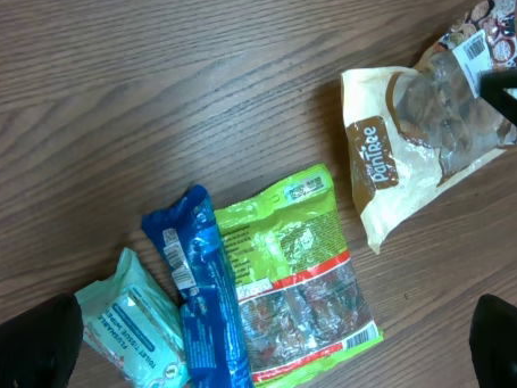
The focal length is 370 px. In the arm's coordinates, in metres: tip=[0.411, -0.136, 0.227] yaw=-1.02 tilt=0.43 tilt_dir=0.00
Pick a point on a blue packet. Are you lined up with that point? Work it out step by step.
Blue packet: at (180, 228)
Where the gripper would land: (209, 202)
Offset right in the picture ≈ -0.022 m
Offset up in the picture ≈ -0.018 m
Picture right, in the arm's axes = (cos(yaw), sin(yaw)) = (cos(-1.02), sin(-1.02)) = (0.523, -0.852)
Picture up, in the arm's axes = (-sin(yaw), cos(yaw)) = (0.852, 0.523)
Move = offset right × picture right + offset up × picture up = -0.022 × (0.523, -0.852) + (-0.018) × (0.852, 0.523) = (-0.027, 0.009) m
New position = tip + move = (0.411, -0.136) + (-0.027, 0.009) = (0.384, -0.127) m
Length of the move = √((-0.027)² + 0.009²) = 0.028 m
Lined up (within 0.02 m)? 0.028 ≥ 0.02, so no
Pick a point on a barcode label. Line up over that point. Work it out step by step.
Barcode label: at (306, 188)
Where the gripper would land: (209, 202)
Offset right in the picture ≈ 0.088 m
Offset up in the picture ≈ 0.008 m
Picture right, in the arm's axes = (cos(yaw), sin(yaw)) = (cos(-1.02), sin(-1.02)) = (0.523, -0.852)
Picture up, in the arm's axes = (-sin(yaw), cos(yaw)) = (0.852, 0.523)
Move = offset right × picture right + offset up × picture up = 0.088 × (0.523, -0.852) + 0.008 × (0.852, 0.523) = (0.053, -0.071) m
New position = tip + move = (0.411, -0.136) + (0.053, -0.071) = (0.464, -0.207) m
Length of the move = √(0.053² + (-0.071)²) = 0.089 m
Lined up already (within 0.02 m)? 0.089 ≥ 0.02, so no
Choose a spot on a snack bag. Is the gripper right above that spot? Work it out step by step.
Snack bag: at (131, 331)
Where the gripper would land: (209, 202)
Offset right in the picture ≈ -0.060 m
Offset up in the picture ≈ -0.097 m
Picture right, in the arm's axes = (cos(yaw), sin(yaw)) = (cos(-1.02), sin(-1.02)) = (0.523, -0.852)
Picture up, in the arm's axes = (-sin(yaw), cos(yaw)) = (0.852, 0.523)
Move = offset right × picture right + offset up × picture up = -0.060 × (0.523, -0.852) + (-0.097) × (0.852, 0.523) = (-0.114, 0.000) m
New position = tip + move = (0.411, -0.136) + (-0.114, 0.000) = (0.297, -0.136) m
Length of the move = √((-0.114)² + 0.000²) = 0.114 m
Lined up (within 0.02 m)? 0.114 ≥ 0.02, so no
